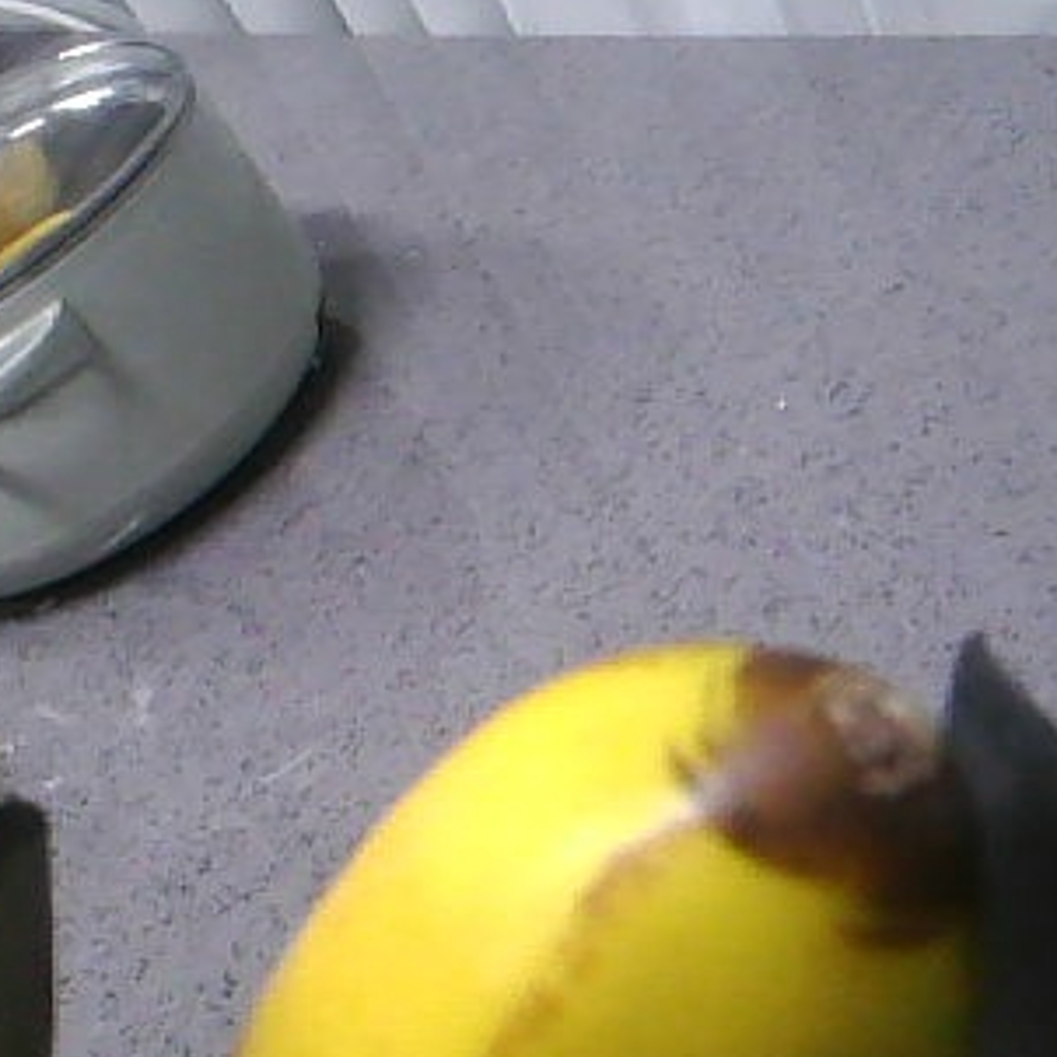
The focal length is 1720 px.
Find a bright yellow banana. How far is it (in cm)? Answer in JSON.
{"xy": [628, 988], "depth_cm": 8.6}
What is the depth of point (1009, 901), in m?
0.099
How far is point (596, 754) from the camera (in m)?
0.093
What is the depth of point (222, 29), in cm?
121.3
